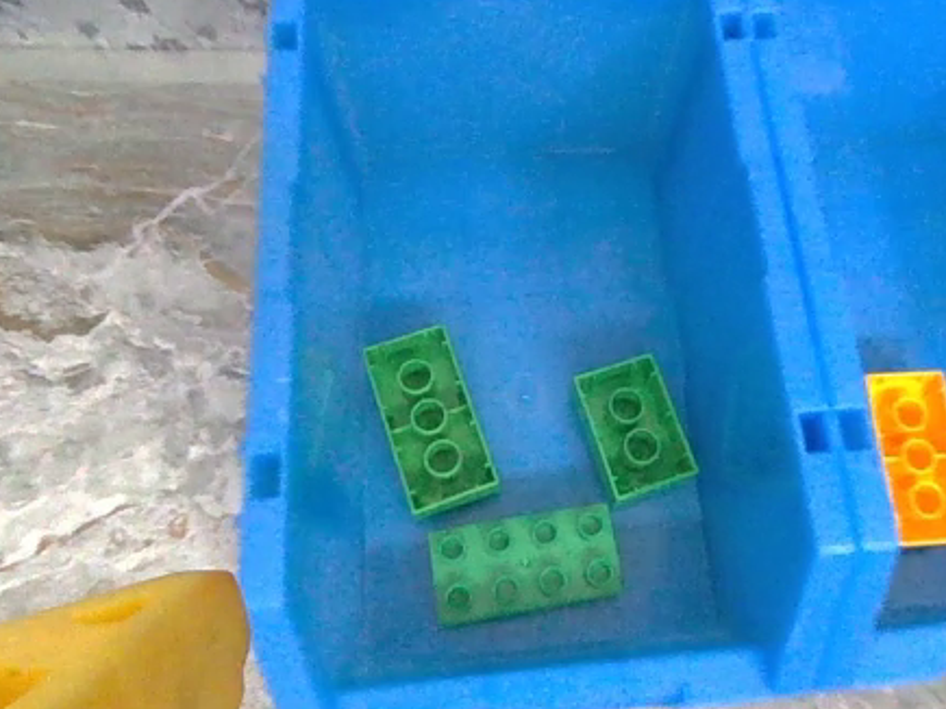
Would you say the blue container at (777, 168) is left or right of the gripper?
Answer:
right
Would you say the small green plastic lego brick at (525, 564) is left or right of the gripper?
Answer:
left
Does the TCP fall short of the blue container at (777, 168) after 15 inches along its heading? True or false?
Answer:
False.
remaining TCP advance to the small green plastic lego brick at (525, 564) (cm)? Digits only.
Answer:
15.5
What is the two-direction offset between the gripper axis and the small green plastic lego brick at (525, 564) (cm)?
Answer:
2.4 to the left / 13.7 down
